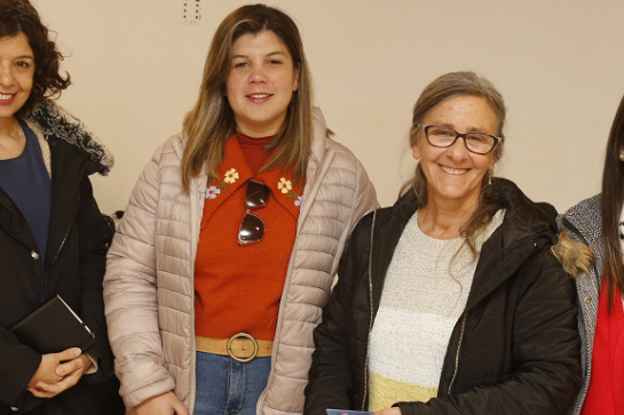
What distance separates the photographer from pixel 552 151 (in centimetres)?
372

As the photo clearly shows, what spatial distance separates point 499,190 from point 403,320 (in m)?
0.33

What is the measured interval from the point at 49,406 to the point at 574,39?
286 centimetres

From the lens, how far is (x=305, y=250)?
1.68 metres

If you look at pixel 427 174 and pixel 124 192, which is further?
pixel 124 192

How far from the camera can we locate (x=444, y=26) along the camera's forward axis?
372 centimetres

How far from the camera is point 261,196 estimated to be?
172 centimetres

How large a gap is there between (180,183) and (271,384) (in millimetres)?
481

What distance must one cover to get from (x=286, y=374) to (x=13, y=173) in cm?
79

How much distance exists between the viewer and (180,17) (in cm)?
351

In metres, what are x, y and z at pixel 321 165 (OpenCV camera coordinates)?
(0.02, -0.09, 1.77)

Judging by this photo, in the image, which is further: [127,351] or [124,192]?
[124,192]

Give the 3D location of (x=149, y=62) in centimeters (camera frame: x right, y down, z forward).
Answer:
(-71, -63, 348)

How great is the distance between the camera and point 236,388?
5.43 feet

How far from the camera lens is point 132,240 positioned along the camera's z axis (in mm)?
1764

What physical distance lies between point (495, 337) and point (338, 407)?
33cm

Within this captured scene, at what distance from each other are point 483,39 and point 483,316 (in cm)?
252

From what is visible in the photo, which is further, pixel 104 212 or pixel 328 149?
pixel 104 212

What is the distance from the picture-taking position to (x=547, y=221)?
1.51m

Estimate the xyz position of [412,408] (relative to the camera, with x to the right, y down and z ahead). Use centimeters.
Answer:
(18, 36, 138)

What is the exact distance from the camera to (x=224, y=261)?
1685 millimetres
